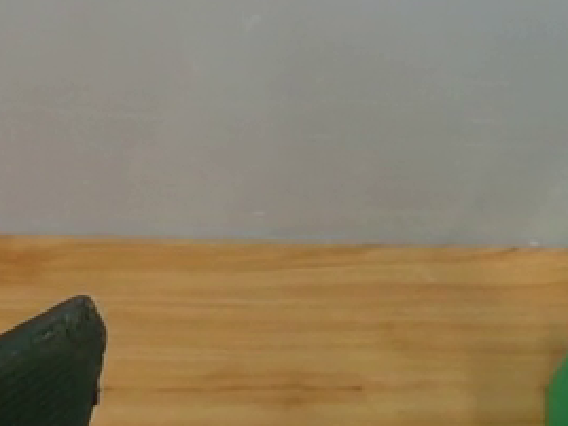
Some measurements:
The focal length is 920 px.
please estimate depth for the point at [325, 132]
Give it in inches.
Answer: 18.4
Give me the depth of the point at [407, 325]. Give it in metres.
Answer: 0.504
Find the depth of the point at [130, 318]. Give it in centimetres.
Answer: 48.2
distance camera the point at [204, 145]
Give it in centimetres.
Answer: 46.7
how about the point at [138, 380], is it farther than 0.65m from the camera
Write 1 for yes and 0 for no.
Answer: 0
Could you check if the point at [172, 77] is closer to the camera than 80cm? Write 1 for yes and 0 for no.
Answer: 1
